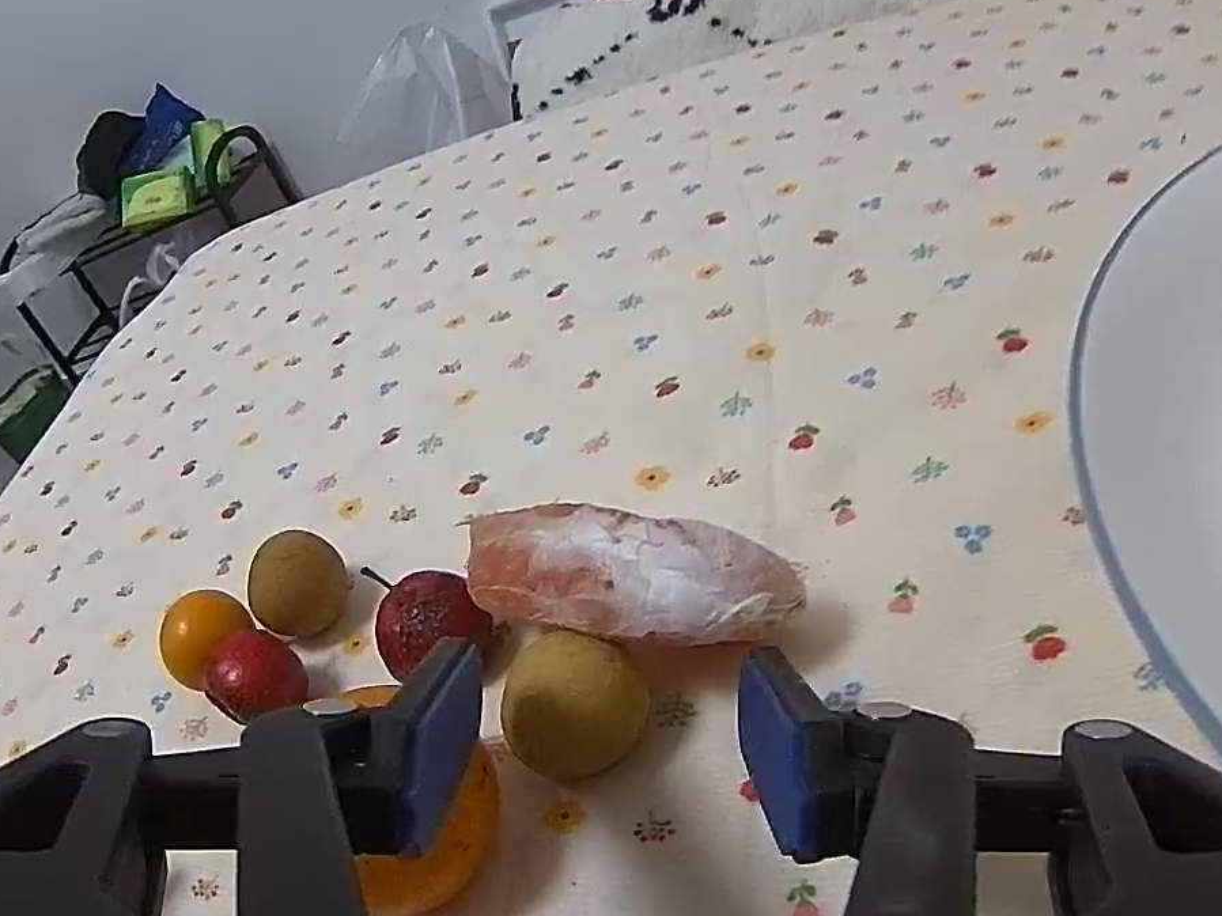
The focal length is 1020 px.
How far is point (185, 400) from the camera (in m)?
0.37
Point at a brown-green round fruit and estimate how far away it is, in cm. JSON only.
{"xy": [294, 582], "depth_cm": 23.0}
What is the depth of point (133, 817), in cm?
7.6
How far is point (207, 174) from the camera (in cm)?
163.7
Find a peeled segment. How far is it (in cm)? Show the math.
Position in the image: (596, 570)
Opposite edges: (625, 642), (643, 517)
Size in the image = √((643 − 625)² + (642 − 517)²) = 126 px
Physical size ≈ 2.2 cm
Distance from the camera = focal length × physical size ÷ size in the image = 1020 × 2.2 ÷ 126 = 17.8 cm
